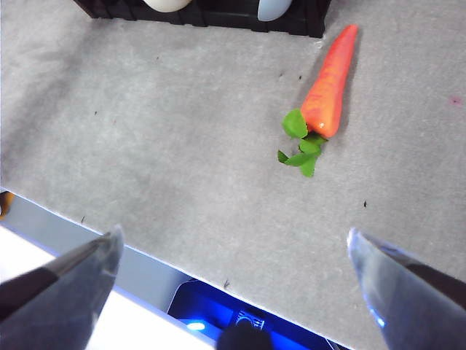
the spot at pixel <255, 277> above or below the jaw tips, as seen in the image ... Below.
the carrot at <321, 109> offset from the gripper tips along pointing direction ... 21.5 cm.
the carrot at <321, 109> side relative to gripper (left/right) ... Right.
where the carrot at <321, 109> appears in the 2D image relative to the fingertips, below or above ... Above.
